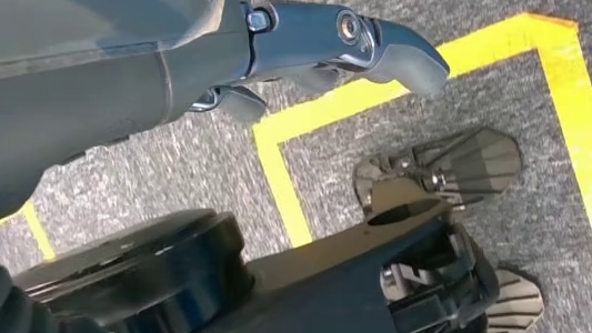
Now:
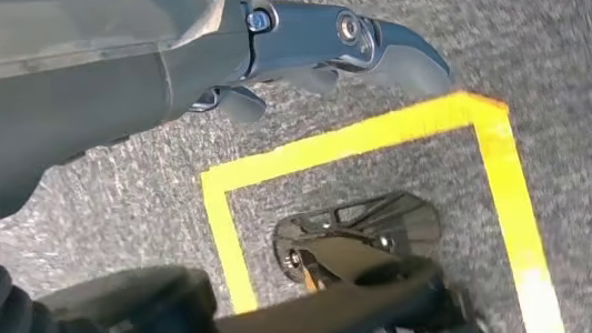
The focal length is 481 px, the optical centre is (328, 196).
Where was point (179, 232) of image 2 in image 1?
[237, 186]
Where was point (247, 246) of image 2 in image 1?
[303, 196]
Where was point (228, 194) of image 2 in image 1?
[281, 146]
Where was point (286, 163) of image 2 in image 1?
[336, 109]
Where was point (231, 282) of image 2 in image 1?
[292, 233]
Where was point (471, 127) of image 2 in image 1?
[534, 52]
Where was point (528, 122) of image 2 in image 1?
out of view
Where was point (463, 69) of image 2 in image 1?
out of view
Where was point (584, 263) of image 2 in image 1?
out of view
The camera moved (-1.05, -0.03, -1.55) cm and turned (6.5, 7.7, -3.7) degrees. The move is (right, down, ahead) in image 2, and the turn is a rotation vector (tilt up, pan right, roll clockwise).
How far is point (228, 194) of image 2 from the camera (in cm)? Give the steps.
Match in image 1: (281, 146)
Lens distortion: small
Without the rotation = (281, 146) rotated by (-6.5, -7.7, 3.7) degrees = (217, 195)
Parallax in x = 217 - 228 = -11 px
Pixels from centre = 217 - 328 = -111 px
Depth = (focal length * move right - pixels from centre * move ahead) / parallax = (481 * (-1.05) - (-111) * (-1.55)) / (-11) = (-505.05 - 172.05) / (-11) = -677.1 / (-11) = 61.6 cm
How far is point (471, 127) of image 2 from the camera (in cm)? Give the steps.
Match in image 1: (534, 52)
Lens distortion: small
Without the rotation = (534, 52) rotated by (-6.5, -7.7, 3.7) degrees = (464, 125)
Parallax in x = 464 - 471 = -7 px, too small to triangulate
Depth by eye ≈ 50.5 cm
